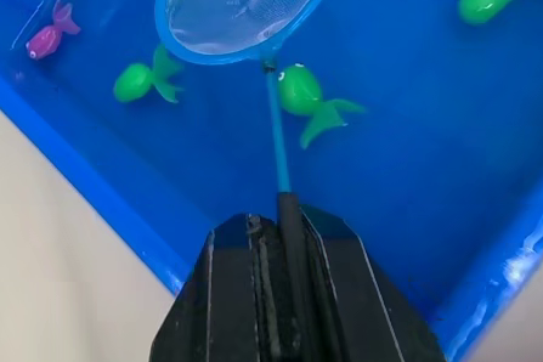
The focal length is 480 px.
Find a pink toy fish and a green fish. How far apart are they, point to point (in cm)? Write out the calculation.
Pink toy fish: at (46, 41), depth ~ 26.5 cm
Green fish: at (299, 90), depth ~ 18.8 cm
Difference across the image ~ 14.0 cm
Depth difference = 26.5 - 18.8 = 7.7 cm
Distance = sqrt(difference across the image**2 + depth difference**2) = sqrt(14.0**2 + 7.7**2) = 16.0 cm
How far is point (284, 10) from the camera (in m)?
0.167
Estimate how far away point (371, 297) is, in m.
0.064
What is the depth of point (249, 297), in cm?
6.4
